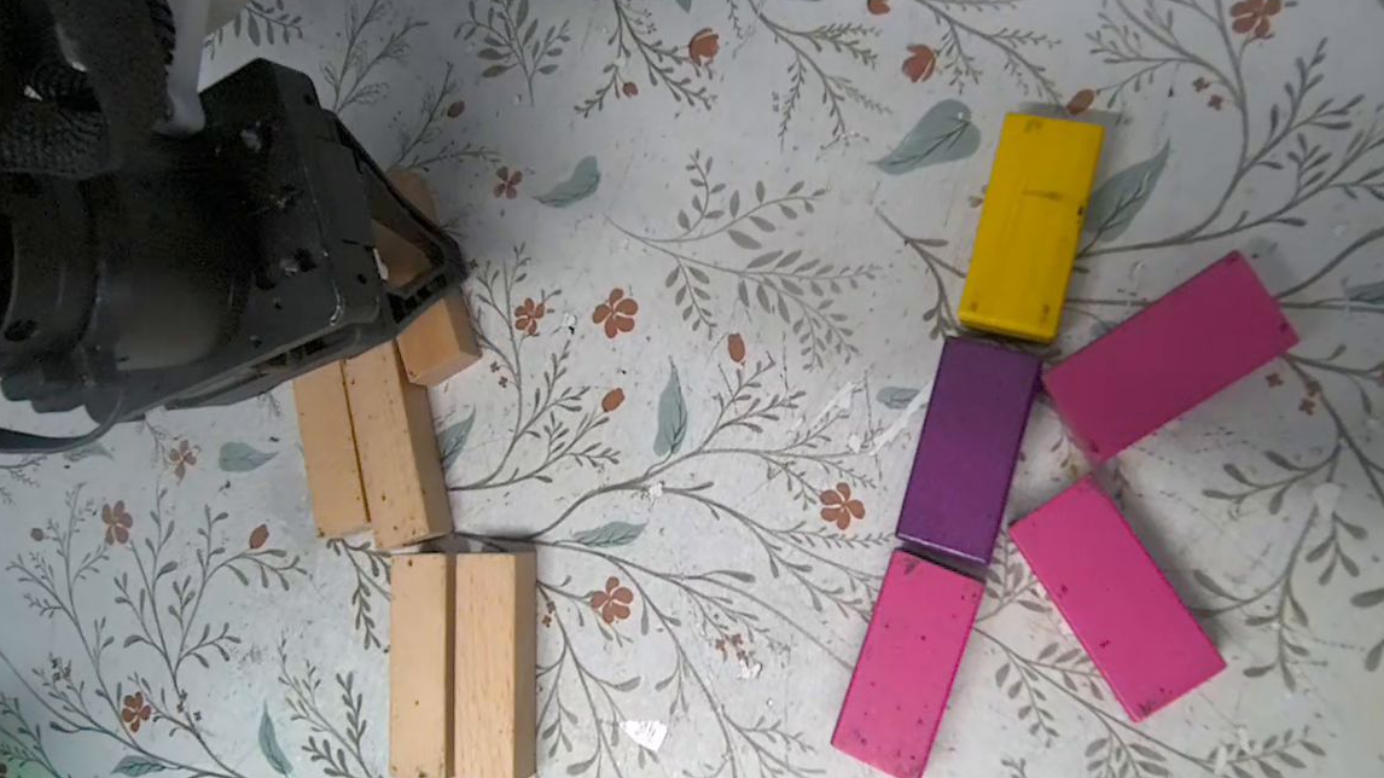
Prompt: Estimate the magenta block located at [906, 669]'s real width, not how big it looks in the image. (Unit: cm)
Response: Approximately 2.8 cm.

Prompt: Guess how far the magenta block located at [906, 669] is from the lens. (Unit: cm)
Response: 24.3 cm.

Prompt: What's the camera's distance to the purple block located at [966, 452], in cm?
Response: Maybe 24.3 cm.

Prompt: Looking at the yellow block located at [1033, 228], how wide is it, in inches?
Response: 1.1 in

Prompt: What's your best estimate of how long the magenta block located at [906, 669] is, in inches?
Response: around 2.4 in

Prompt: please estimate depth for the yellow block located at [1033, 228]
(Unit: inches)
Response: It's roughly 9.4 in from the lens.

